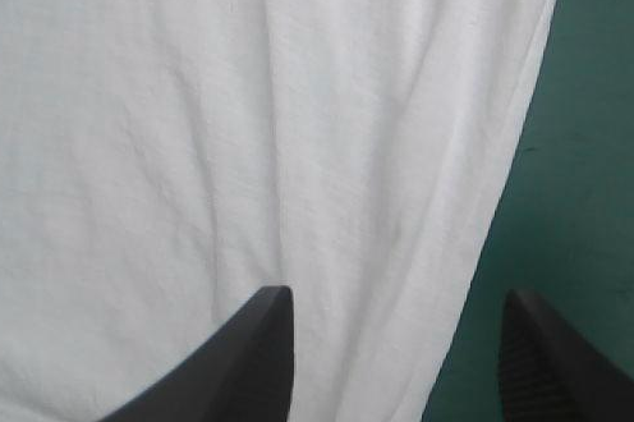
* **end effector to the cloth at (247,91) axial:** 18.3 cm
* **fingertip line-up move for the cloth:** 6.8 cm left, then 0.3 cm up
